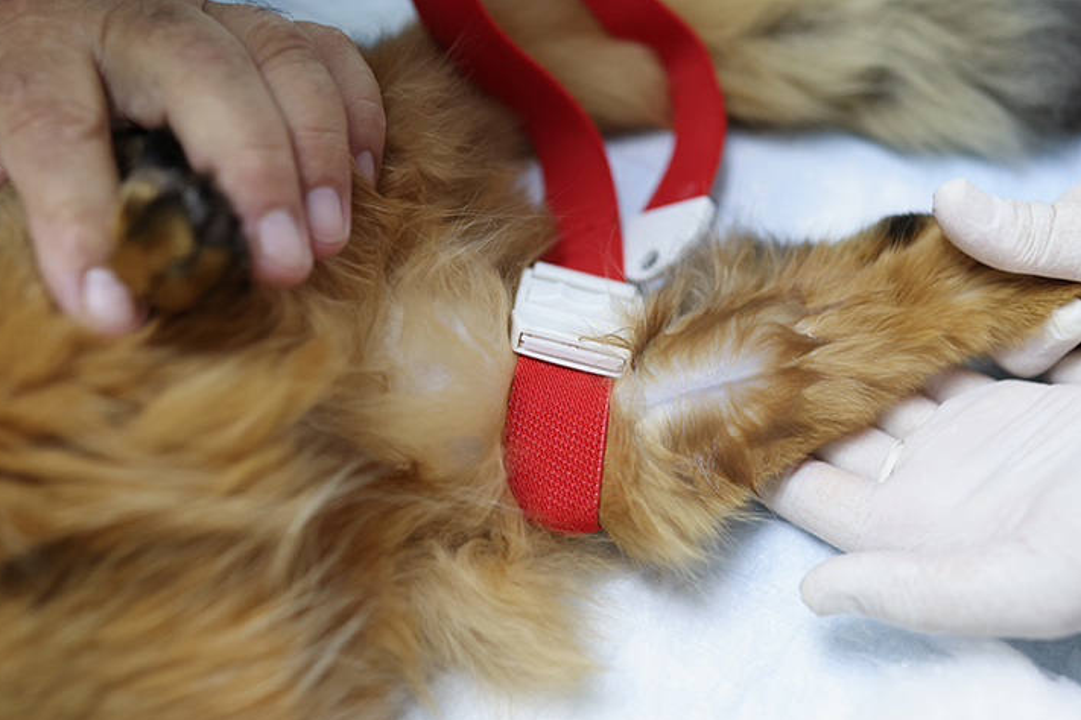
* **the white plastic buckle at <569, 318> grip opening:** 3 cm
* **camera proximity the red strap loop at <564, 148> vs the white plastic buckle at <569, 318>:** The white plastic buckle
